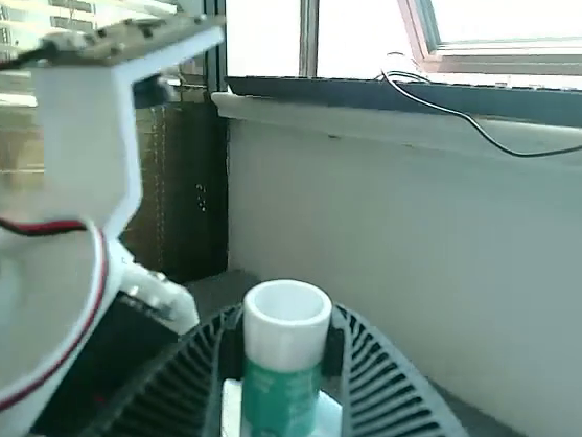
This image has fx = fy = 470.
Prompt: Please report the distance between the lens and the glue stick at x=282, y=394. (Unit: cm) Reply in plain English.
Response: Close to 11cm.

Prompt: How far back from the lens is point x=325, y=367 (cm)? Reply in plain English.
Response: Its depth is about 12cm.

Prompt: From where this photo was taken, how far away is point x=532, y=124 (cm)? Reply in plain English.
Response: I'd say 32cm.

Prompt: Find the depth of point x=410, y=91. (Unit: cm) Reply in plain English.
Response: Roughly 38cm from the viewpoint.

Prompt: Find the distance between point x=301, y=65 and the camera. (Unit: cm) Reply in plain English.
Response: I'd estimate 66cm.

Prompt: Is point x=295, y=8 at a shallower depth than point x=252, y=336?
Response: No

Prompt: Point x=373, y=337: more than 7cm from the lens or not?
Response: Yes

